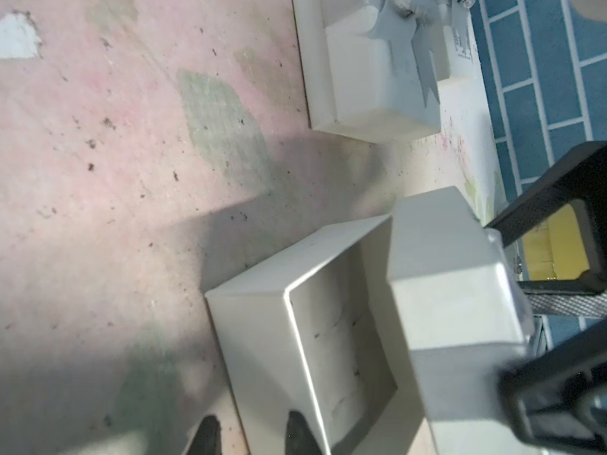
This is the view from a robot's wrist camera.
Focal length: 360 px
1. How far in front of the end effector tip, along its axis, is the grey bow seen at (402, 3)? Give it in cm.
10.9
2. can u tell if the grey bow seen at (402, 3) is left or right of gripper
right
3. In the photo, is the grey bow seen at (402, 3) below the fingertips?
no
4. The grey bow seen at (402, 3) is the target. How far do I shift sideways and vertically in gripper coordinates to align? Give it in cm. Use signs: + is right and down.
(6.2, -9.3)
